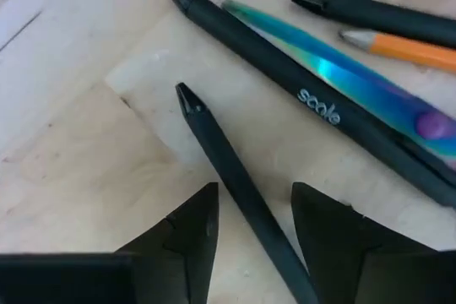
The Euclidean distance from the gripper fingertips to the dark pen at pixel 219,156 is 3 centimeters.
